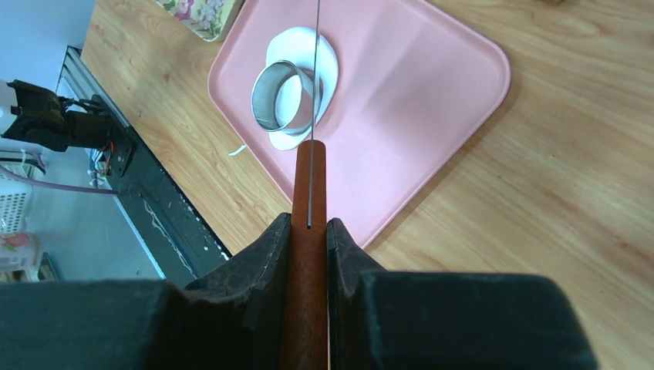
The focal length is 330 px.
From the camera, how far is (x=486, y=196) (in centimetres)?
25.4

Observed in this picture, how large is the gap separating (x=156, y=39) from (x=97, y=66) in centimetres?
22.3

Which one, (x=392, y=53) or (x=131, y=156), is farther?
(x=131, y=156)

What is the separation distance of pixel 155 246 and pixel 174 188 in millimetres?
101

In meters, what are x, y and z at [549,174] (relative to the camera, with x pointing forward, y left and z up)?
(0.231, -0.159, 0.006)

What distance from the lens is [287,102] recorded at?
363 mm

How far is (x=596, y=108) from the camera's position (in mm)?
217

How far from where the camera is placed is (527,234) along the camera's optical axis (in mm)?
238

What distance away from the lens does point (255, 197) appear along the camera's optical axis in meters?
0.395

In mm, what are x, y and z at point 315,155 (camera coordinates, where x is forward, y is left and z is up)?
(153, 4, 13)

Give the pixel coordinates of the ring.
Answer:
[284, 95]

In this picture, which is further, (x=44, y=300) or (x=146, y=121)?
(x=146, y=121)

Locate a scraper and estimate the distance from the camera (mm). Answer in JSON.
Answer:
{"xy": [308, 186], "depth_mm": 139}

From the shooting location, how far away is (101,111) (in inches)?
23.92

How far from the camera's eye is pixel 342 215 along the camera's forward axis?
323mm

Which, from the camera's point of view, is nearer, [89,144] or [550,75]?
[550,75]

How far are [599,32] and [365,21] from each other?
18.1 centimetres

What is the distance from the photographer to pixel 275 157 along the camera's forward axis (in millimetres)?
377

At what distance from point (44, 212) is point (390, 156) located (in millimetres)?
906
